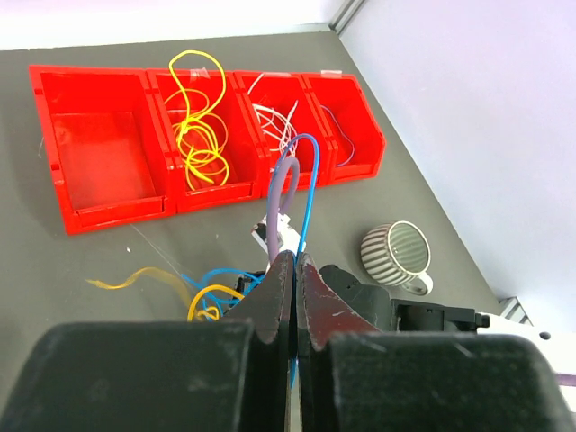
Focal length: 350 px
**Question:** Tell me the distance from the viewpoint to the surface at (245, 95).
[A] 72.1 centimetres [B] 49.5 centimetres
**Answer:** B

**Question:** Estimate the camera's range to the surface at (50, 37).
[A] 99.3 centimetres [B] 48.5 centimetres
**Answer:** B

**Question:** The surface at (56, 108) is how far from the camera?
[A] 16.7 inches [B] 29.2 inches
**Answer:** A

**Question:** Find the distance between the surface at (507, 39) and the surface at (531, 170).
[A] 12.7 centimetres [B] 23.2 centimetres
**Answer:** B

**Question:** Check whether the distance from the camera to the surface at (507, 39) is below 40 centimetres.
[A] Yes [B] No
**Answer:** B

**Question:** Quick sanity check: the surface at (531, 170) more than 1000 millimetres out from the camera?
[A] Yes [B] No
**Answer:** B

